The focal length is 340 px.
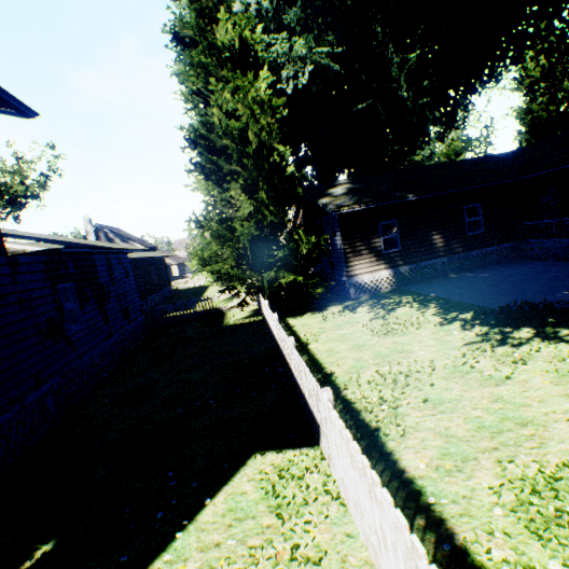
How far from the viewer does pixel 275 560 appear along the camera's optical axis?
3901 millimetres

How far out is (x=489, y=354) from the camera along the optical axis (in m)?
7.70

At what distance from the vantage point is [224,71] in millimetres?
14210

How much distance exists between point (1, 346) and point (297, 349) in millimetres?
7512

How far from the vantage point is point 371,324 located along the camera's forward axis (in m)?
12.2

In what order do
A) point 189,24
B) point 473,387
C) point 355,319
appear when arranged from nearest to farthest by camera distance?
point 473,387 → point 355,319 → point 189,24

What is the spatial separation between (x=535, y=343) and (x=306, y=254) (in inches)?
358

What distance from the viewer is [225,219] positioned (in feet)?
50.5

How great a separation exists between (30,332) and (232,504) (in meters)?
7.41

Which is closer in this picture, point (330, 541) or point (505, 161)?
point (330, 541)

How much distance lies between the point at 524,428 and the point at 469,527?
218cm

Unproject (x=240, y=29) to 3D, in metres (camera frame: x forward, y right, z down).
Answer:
(14.00, -1.72, -10.37)

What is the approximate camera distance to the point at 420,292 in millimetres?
15741

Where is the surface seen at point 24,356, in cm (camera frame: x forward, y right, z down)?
(884, -629, 173)

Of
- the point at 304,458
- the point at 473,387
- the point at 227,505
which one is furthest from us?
the point at 473,387

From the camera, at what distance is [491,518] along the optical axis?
12.5 feet

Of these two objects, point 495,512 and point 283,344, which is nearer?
point 495,512

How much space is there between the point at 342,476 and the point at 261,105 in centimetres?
1392

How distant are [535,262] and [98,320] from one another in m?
20.5

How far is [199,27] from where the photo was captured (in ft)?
49.3

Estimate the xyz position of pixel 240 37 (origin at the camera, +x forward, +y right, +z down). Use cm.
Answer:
(1423, -174, -1023)

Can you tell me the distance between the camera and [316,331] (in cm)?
1300

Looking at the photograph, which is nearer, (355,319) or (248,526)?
(248,526)
